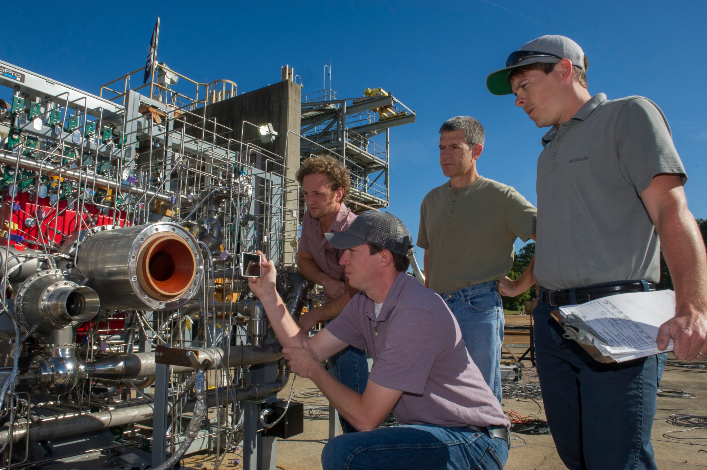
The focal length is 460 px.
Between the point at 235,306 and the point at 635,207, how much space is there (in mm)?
2300

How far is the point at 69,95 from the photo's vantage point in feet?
18.4

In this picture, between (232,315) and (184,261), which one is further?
(232,315)

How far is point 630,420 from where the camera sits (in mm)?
1279

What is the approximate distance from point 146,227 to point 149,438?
156 centimetres

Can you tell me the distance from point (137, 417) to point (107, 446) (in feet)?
1.16

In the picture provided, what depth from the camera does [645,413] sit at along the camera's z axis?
128 cm

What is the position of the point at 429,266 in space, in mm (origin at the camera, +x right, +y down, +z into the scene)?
(451, 188, 2727)

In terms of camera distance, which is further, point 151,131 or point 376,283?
point 151,131

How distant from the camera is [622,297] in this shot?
46.3 inches

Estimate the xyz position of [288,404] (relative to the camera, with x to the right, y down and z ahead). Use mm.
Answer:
(-389, 1012, 2736)

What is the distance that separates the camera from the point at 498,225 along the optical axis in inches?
96.2

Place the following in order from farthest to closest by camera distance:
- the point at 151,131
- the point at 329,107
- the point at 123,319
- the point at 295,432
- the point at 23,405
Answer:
the point at 329,107, the point at 151,131, the point at 123,319, the point at 295,432, the point at 23,405

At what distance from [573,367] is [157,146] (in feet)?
22.3

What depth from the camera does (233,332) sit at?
5352mm

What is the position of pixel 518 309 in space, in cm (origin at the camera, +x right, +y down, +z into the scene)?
(1184, 531, 3281)

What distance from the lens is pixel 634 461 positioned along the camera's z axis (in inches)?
50.3

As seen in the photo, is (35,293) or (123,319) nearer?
(35,293)

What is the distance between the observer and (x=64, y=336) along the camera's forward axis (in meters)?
2.37

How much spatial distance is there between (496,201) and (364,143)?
14730 millimetres

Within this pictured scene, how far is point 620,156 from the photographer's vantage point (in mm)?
1406

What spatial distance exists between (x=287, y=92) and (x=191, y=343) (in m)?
9.02

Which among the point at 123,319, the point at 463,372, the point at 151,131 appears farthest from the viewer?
the point at 151,131
